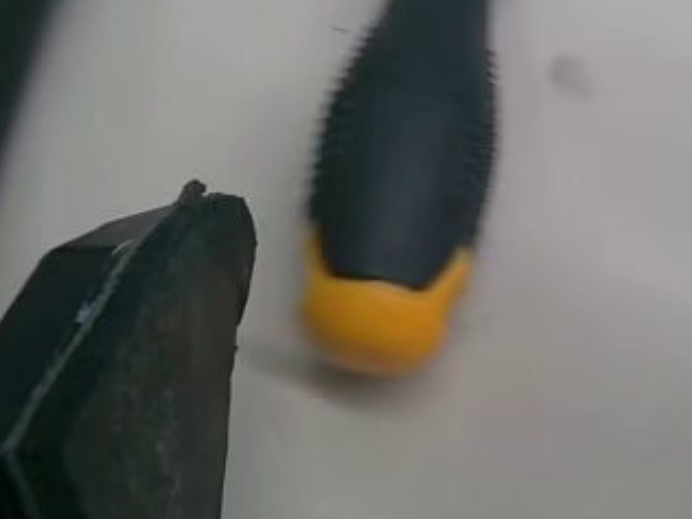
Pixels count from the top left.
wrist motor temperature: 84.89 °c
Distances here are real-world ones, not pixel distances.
Measure the straight-line distance from point (163, 480) to point (393, 27). Roughly is fine.
Answer: around 0.07 m
depth from camera for point (163, 480)
Roughly is fine.
Answer: around 0.07 m
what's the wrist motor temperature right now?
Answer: the wrist motor is at 84.89 °c.
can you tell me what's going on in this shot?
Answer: a tool handle is lying on a pale, plain surface, running out of the top of the frame and looking a bit blurry. a dark, worn gripper finger pokes in from the lower left. there's also a faint smudge on the surface toward the upper right.
Which is nearer to us in this shot, point (174, 259) or the screwdriver at (404, 169)?
Answer: point (174, 259)
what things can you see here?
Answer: i can see a tool handle, a dark gripper finger and a pale surface under them.
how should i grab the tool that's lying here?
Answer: squeeze gently across the handle's ribbed sides
